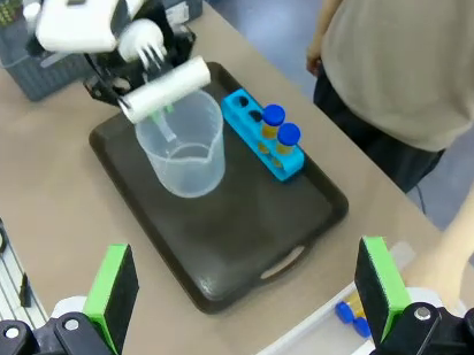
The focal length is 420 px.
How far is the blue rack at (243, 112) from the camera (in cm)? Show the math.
Real size ≈ 17.6 cm
Edges: (226, 96), (297, 172)
Size in the image = √((297 - 226)² + (172 - 96)²) = 104 px
Distance = focal length × real size / size in the image = 420 × 17.6 / 104 = 71.1 cm
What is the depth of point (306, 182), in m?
0.686
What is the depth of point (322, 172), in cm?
66.1
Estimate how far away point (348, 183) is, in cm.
68.7
